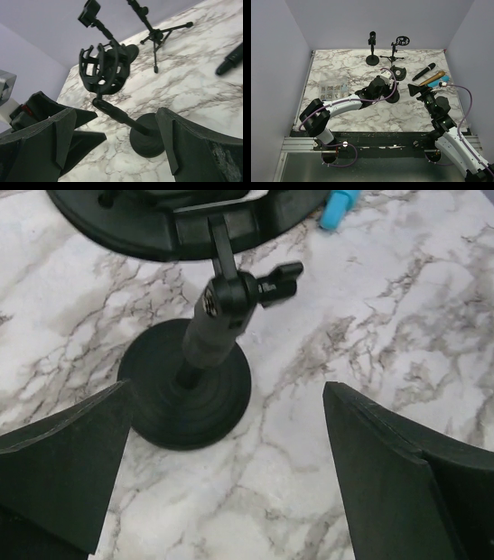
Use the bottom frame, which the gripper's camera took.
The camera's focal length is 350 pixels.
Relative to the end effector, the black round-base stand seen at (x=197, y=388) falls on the left.
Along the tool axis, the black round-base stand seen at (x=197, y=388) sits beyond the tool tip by 7.4 centimeters.
